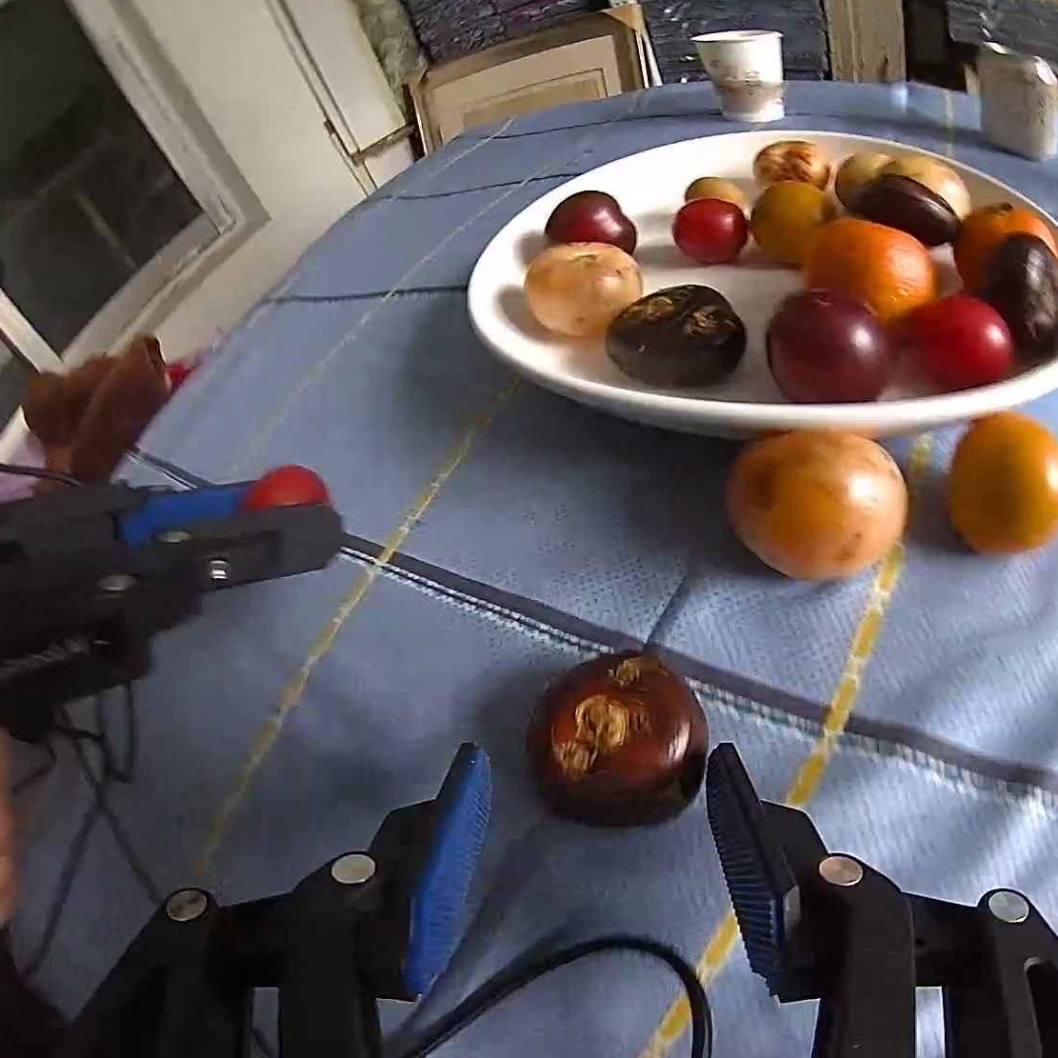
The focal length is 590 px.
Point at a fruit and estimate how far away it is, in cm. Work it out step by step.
Location: (617, 738)
Edge pixels: (529, 739), (708, 739)
Size in pixels = 708 - 529 = 179 px
Real size: about 3.9 cm
Depth = focal length * real size / size in pixels = 590 * 3.9 / 179 = 12.9 cm
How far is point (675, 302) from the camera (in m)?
0.172
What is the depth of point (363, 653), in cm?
18.1
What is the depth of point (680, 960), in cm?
11.3
